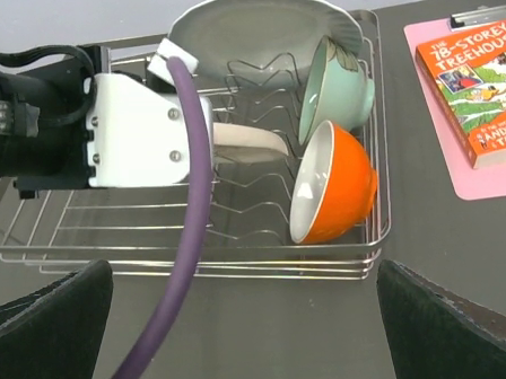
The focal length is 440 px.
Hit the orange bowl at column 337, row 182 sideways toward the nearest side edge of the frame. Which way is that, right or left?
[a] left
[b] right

b

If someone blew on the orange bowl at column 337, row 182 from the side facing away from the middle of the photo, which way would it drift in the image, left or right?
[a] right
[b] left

b

